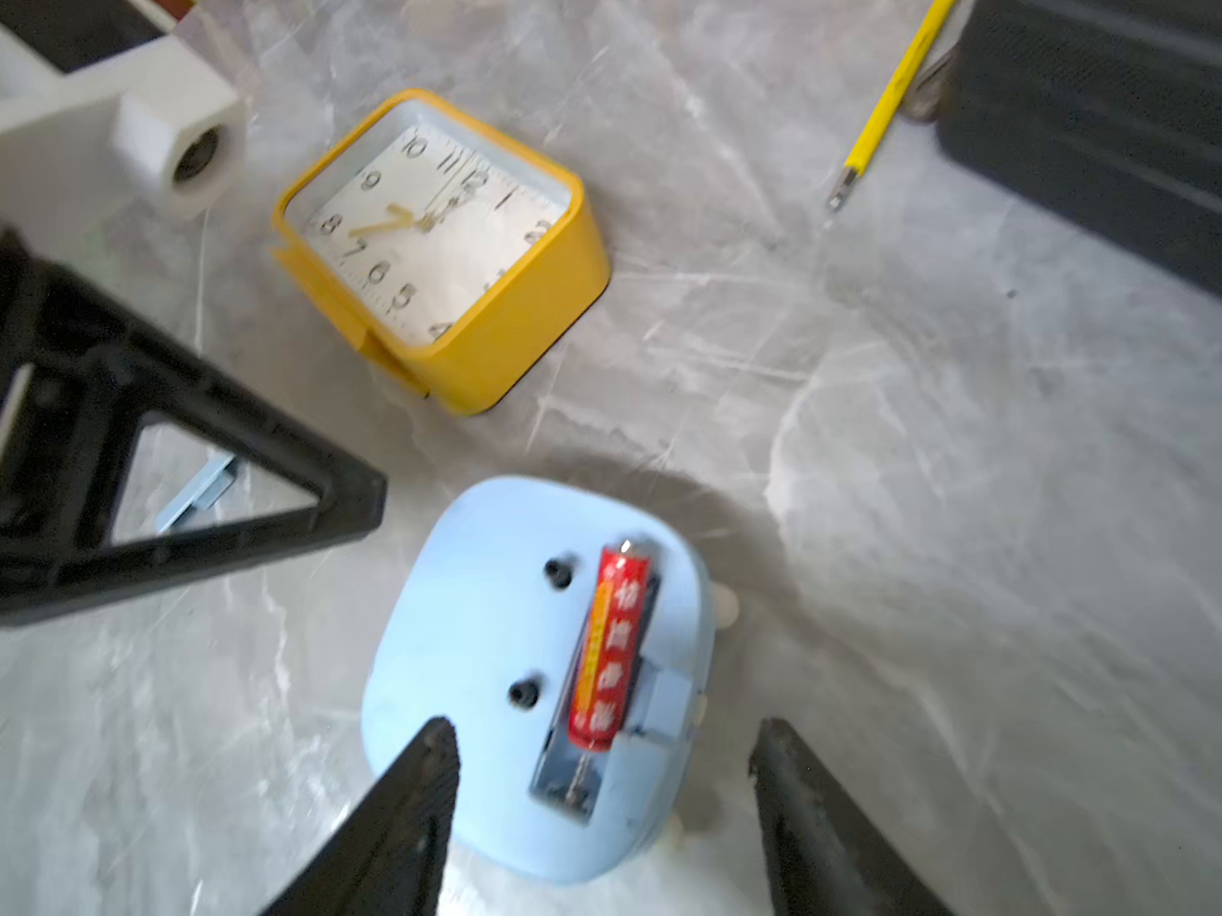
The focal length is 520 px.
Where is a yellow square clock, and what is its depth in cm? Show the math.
Location: (447, 252)
Edge pixels: (349, 342), (532, 150)
Apparent span = √((532 − 349)² + (342 − 150)²) = 265 px
True span ≈ 10.6 cm
Depth = focal length × true span ÷ apparent span = 520 × 10.6 ÷ 265 = 20.8 cm
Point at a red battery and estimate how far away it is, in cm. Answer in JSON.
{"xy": [607, 645], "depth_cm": 13.0}
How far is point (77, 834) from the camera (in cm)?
19.6
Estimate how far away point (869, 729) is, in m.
0.149
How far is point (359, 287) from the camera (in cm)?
23.2
